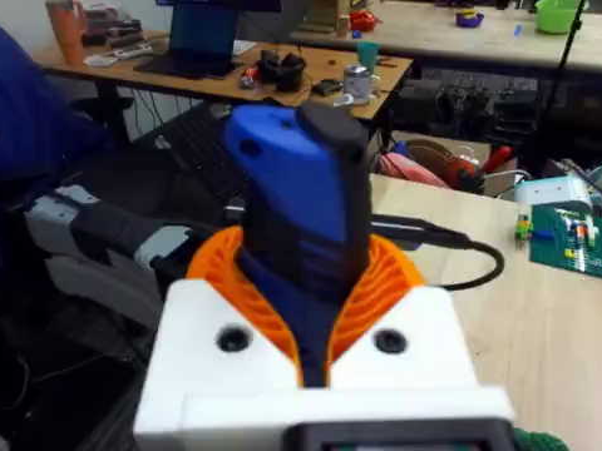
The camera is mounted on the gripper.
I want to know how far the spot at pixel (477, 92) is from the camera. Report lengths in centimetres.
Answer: Roughly 315.5 cm
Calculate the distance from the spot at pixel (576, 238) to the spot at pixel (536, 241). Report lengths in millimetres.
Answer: Roughly 67 mm
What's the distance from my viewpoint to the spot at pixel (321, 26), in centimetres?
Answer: Roughly 241.4 cm
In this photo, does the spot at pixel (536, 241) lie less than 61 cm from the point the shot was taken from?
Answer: No
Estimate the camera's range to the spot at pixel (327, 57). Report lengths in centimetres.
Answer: Roughly 196.3 cm
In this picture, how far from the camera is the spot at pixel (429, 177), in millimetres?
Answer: Roughly 1082 mm
